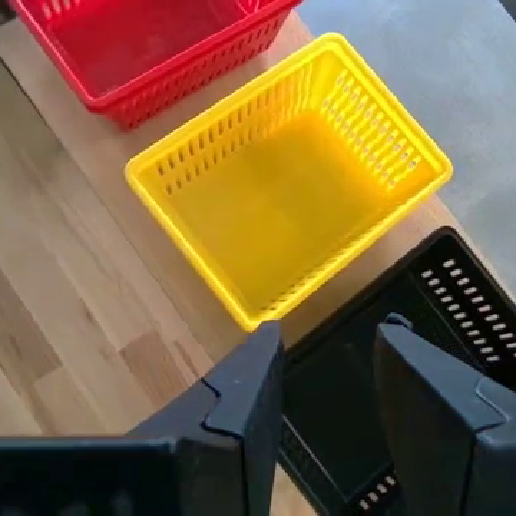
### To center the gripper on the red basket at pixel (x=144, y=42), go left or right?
left

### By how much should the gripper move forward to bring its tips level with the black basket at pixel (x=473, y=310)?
The black basket at pixel (x=473, y=310): 162 mm.

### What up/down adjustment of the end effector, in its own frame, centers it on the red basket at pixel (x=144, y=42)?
The gripper's vertical error to the red basket at pixel (x=144, y=42), expressed in its own frame, is 85 mm up.

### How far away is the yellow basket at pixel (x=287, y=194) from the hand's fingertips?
211 mm in a straight line.

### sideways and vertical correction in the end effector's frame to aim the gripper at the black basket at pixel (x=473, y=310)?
It's 105 mm to the right and 75 mm down.

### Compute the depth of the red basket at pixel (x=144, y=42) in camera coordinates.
334 mm from the camera.

